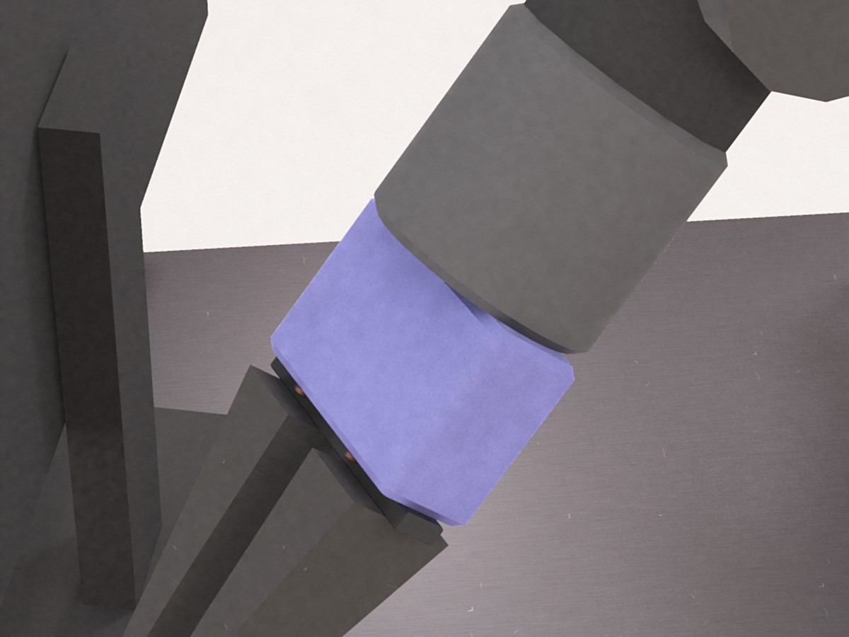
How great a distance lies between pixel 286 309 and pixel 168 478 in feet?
0.480

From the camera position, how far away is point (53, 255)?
1.177m

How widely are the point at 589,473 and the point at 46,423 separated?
304 mm

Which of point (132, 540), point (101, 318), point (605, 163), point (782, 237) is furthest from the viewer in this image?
point (782, 237)

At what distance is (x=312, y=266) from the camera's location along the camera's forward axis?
1.512 m

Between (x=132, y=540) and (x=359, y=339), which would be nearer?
(x=359, y=339)

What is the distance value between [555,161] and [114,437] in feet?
1.756

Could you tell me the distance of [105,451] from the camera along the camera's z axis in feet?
4.086

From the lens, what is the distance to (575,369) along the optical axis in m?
1.452

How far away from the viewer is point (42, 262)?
1.172 metres

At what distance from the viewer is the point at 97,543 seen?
4.211 ft

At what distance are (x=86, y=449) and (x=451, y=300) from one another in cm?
51.2

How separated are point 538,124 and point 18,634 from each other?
625 millimetres

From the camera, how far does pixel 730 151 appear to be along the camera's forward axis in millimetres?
2610

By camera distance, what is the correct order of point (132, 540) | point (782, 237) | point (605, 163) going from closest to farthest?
point (605, 163)
point (132, 540)
point (782, 237)

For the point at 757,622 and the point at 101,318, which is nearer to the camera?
the point at 101,318

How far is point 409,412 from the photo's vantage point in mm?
756

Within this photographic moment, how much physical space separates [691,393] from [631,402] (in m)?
0.031

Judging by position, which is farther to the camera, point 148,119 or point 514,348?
point 148,119

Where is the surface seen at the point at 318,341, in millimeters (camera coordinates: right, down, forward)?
(-29, 6, 795)

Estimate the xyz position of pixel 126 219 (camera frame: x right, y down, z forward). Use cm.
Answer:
(-12.4, -4.1, 120.1)

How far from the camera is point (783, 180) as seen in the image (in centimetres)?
257.9

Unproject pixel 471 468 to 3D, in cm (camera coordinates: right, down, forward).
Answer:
(1.2, 4.0, 76.1)
